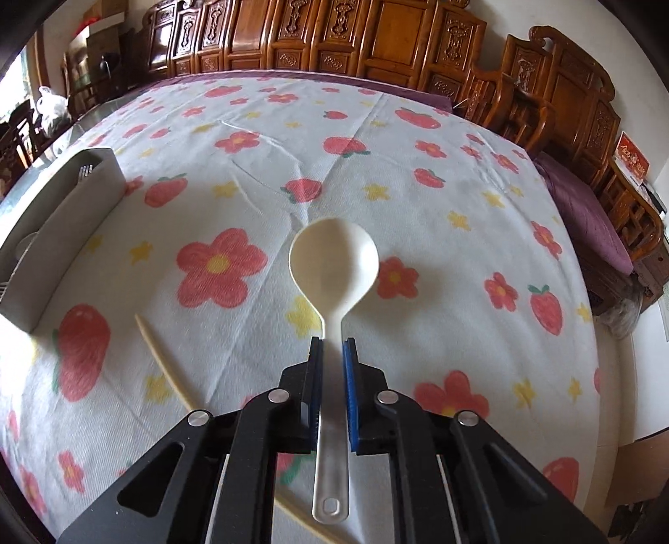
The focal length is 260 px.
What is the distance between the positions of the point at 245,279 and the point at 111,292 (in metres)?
0.12

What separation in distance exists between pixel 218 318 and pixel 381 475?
0.432 ft

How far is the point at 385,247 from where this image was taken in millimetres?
190

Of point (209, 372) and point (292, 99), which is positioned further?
point (292, 99)

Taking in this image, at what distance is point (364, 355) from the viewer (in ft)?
0.47

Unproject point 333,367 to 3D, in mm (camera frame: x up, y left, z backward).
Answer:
(-43, 1, -112)

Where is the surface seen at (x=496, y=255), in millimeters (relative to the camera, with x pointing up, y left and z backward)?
(17, -146, -201)

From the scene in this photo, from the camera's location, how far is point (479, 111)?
1.789 ft

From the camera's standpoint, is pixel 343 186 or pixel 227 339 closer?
pixel 227 339

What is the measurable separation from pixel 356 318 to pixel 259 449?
0.11 metres

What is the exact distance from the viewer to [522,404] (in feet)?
0.42

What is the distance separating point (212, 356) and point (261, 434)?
8.9cm

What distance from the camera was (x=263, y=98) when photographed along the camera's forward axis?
14.21 inches

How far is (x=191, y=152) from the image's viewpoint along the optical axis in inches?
9.85

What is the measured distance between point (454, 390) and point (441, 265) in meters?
0.09

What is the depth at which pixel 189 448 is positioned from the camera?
0.166 feet

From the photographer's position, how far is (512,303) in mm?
174

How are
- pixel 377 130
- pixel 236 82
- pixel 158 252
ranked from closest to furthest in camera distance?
pixel 158 252, pixel 377 130, pixel 236 82

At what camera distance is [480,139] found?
14.31 inches

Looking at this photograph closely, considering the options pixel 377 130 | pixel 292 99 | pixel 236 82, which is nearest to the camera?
pixel 377 130

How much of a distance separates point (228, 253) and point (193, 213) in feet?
0.20

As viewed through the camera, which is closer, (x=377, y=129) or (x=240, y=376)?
(x=240, y=376)

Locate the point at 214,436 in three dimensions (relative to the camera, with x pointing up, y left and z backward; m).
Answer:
(-0.051, 0.037, -0.062)
